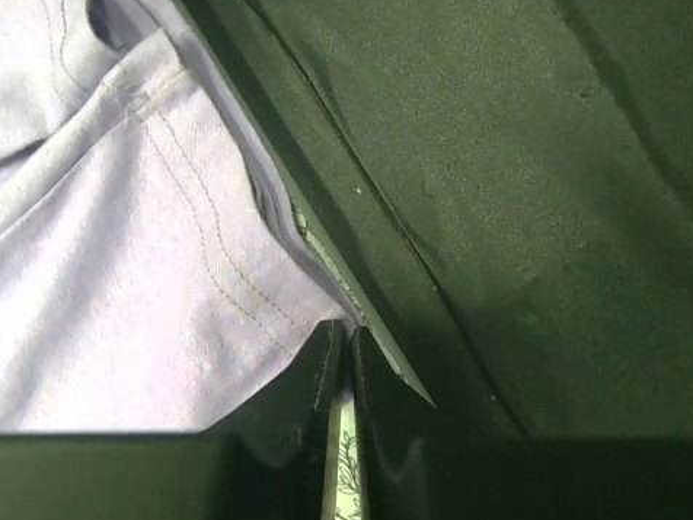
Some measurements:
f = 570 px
Query: What is the distance between the camera and the spot at pixel (447, 316)?
Result: 14.9 cm
Query: For this image, is the camera closer to the spot at pixel (421, 424) or not, when compared with the spot at pixel (319, 216)?
Result: Yes
Query: How far from the camera would you say the spot at pixel (603, 80) is?
Result: 13.9 cm
Query: Report the depth value at the spot at pixel (469, 158).
Result: 14.6 cm
Query: For the log: distance between the spot at pixel (319, 216) and the spot at pixel (421, 424)?
Result: 8.2 cm
Query: What distance is the spot at pixel (112, 277) from the camera at?
Result: 16.1 cm
